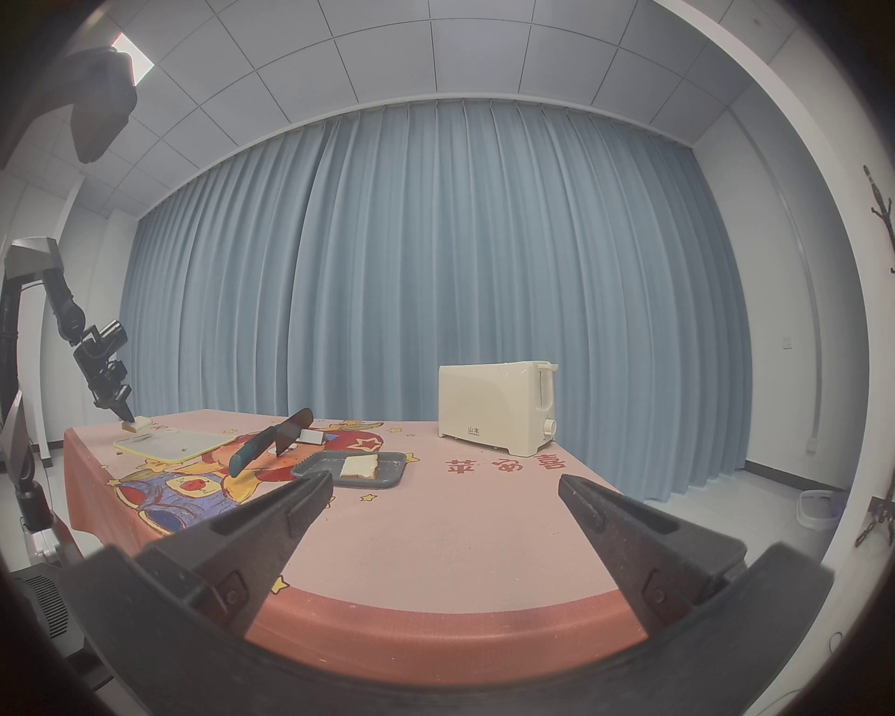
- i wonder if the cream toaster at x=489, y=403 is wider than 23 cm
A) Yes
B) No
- B)
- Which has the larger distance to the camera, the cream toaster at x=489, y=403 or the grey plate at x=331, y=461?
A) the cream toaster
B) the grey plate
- A)
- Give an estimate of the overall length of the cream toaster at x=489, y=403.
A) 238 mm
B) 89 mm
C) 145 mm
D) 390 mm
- A)
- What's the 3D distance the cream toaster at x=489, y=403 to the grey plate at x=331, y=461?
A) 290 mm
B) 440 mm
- A)
